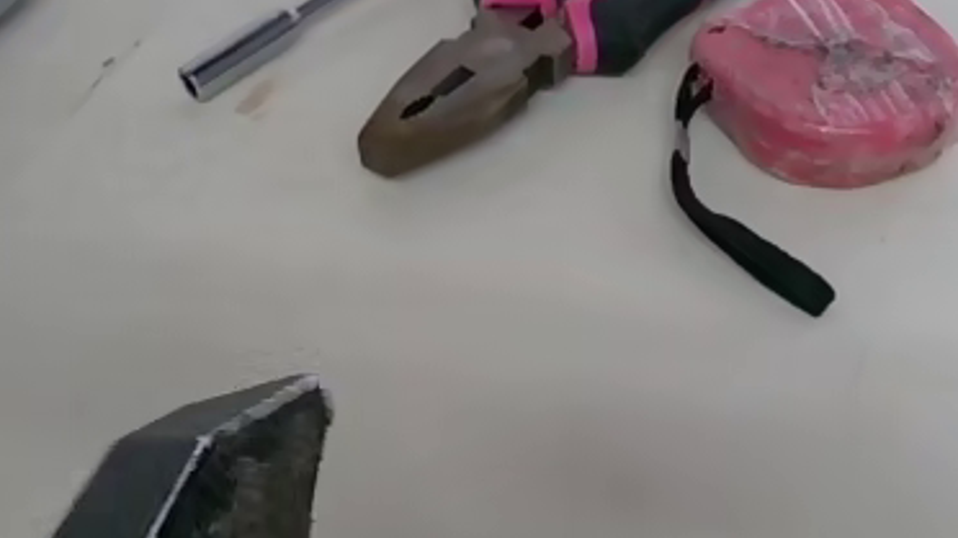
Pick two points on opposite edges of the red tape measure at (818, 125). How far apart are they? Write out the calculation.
Real size ≈ 5.7 cm
Opposite edges: (697, 33), (890, 180)
Apparent size = √((890 - 697)² + (180 - 33)²) = 243 px
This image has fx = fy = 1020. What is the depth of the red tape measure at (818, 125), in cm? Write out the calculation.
Depth = focal length · real size / apparent size = 1020 · 5.7 / 243 = 23.9 cm
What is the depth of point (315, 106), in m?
0.25
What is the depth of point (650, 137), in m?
0.24
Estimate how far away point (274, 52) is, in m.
0.26
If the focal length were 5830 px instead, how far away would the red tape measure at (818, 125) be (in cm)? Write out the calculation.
Depth = focal length · real size / apparent size = 5830 · 5.7 / 243 = 136.8 cm
